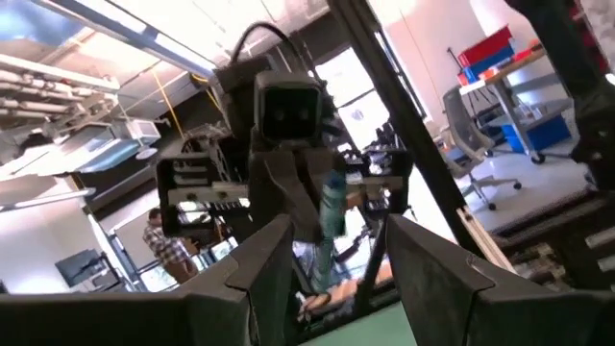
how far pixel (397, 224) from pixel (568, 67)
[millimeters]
Estimated: 565 mm.
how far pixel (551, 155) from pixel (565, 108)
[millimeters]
Estimated: 439 mm.
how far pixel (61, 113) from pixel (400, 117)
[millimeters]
Estimated: 4323 mm.
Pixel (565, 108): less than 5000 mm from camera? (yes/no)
yes
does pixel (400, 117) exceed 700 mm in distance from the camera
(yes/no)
no
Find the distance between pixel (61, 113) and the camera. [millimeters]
It's about 3541 mm away.
